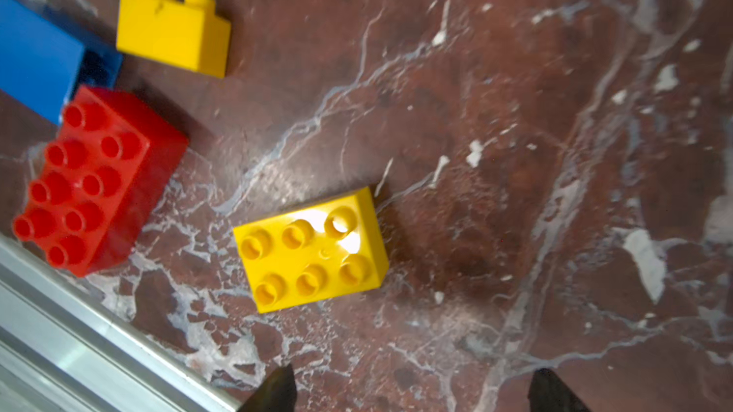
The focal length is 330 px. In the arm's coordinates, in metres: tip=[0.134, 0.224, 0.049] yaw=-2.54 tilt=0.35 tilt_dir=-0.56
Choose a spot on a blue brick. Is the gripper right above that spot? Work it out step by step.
Blue brick: pixel (30, 51)
Going straight down, the gripper lands at: (419, 307)
Gap right in the picture ~ -0.142 m
Gap up in the picture ~ 0.093 m
Picture right, in the arm's axes = (cos(yaw), sin(yaw)) = (cos(-2.54), sin(-2.54)) = (-0.824, -0.566)
Picture up, in the arm's axes = (-sin(yaw), cos(yaw)) = (0.566, -0.824)
Move = gap right * picture right + gap up * picture up = -0.142 * (-0.824, -0.566) + 0.093 * (0.566, -0.824) = (0.170, 0.004) m
New position = tip + move = (0.134, 0.224) + (0.170, 0.004) = (0.304, 0.228) m
Length of the move = sqrt(0.170**2 + 0.004**2) = 0.170 m
Lined up (within 0.02 m)? 0.170 >= 0.02, so no
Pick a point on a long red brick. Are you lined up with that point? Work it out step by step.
Long red brick: pixel (97, 179)
Going straight down, the gripper lands at: (419, 307)
Gap right in the picture ~ -0.119 m
Gap up in the picture ~ 0.050 m
Picture right, in the arm's axes = (cos(yaw), sin(yaw)) = (cos(-2.54), sin(-2.54)) = (-0.824, -0.566)
Picture up, in the arm's axes = (-sin(yaw), cos(yaw)) = (0.566, -0.824)
Move = gap right * picture right + gap up * picture up = -0.119 * (-0.824, -0.566) + 0.050 * (0.566, -0.824) = (0.126, 0.026) m
New position = tip + move = (0.134, 0.224) + (0.126, 0.026) = (0.260, 0.250) m
Length of the move = sqrt(0.126**2 + 0.026**2) = 0.129 m
Lined up (within 0.02 m)? 0.129 >= 0.02, so no
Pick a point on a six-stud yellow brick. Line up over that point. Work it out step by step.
Six-stud yellow brick: pixel (311, 251)
Going straight down, the gripper lands at: (419, 307)
Gap right in the picture ~ -0.037 m
Gap up in the picture ~ 0.028 m
Picture right, in the arm's axes = (cos(yaw), sin(yaw)) = (cos(-2.54), sin(-2.54)) = (-0.824, -0.566)
Picture up, in the arm's axes = (-sin(yaw), cos(yaw)) = (0.566, -0.824)
Move = gap right * picture right + gap up * picture up = -0.037 * (-0.824, -0.566) + 0.028 * (0.566, -0.824) = (0.046, -0.002) m
New position = tip + move = (0.134, 0.224) + (0.046, -0.002) = (0.180, 0.222) m
Length of the move = sqrt(0.046**2 + (-0.002)**2) = 0.046 m
Lined up already (within 0.02 m)? 0.046 >= 0.02, so no
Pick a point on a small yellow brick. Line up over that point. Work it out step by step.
Small yellow brick: pixel (174, 30)
Going straight down, the gripper lands at: (419, 307)
Gap right in the picture ~ -0.084 m
Gap up in the picture ~ 0.098 m
Picture right, in the arm's axes = (cos(yaw), sin(yaw)) = (cos(-2.54), sin(-2.54)) = (-0.824, -0.566)
Picture up, in the arm's axes = (-sin(yaw), cos(yaw)) = (0.566, -0.824)
Move = gap right * picture right + gap up * picture up = -0.084 * (-0.824, -0.566) + 0.098 * (0.566, -0.824) = (0.125, -0.033) m
New position = tip + move = (0.134, 0.224) + (0.125, -0.033) = (0.259, 0.191) m
Length of the move = sqrt(0.125**2 + (-0.033)**2) = 0.129 m
Lined up already (within 0.02 m)? 0.129 >= 0.02, so no
